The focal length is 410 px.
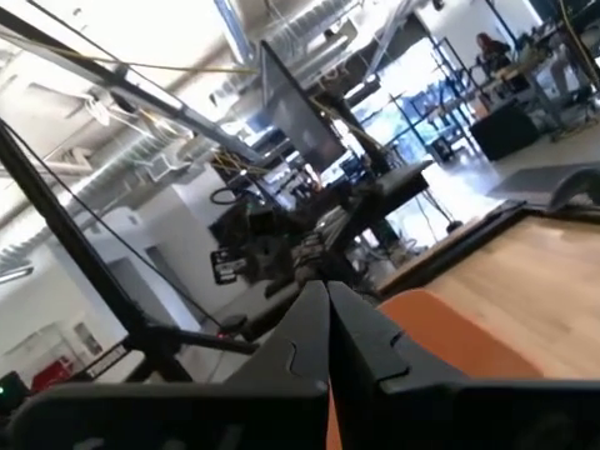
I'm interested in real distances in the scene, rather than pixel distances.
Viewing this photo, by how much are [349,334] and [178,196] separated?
5280 mm

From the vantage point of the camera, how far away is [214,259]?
662 mm

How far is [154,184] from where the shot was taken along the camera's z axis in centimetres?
496.0

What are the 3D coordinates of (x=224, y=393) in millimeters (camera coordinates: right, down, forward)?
(-7, 15, 35)

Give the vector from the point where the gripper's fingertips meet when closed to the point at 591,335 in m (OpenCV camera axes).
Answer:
(0.272, 0.087, 0.285)

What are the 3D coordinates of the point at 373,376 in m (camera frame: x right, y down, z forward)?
(0.012, 0.024, 0.065)

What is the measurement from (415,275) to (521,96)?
4.641 meters

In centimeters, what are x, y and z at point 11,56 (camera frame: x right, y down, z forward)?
(-171.7, -100.2, 235.6)

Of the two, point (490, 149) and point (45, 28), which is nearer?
point (45, 28)

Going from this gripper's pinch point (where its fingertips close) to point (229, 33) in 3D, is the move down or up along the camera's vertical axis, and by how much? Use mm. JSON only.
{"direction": "up", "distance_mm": 1782}

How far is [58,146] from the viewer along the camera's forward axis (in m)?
3.883

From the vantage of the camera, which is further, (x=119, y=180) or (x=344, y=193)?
(x=119, y=180)

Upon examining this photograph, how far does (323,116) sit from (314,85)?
4113 mm

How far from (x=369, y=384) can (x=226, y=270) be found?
0.609 metres

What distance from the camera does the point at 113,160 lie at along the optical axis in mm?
4481

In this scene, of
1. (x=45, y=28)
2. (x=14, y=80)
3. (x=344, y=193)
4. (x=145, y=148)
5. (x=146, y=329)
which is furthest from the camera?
(x=145, y=148)

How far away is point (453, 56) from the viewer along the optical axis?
4.892 metres

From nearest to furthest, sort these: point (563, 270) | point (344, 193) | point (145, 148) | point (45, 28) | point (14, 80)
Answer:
1. point (563, 270)
2. point (344, 193)
3. point (45, 28)
4. point (14, 80)
5. point (145, 148)

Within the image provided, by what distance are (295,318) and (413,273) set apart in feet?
2.588

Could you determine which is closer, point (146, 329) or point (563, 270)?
point (563, 270)

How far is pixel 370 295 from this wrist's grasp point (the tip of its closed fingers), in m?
0.695

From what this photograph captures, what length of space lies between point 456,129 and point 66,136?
427.3cm

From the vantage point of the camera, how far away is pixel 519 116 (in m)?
4.595

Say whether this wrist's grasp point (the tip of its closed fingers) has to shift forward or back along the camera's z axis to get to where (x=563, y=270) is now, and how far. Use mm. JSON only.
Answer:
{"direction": "forward", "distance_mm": 414}

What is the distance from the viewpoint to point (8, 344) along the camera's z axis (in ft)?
15.043

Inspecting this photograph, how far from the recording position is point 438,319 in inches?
16.64

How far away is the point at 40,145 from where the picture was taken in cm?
365.9
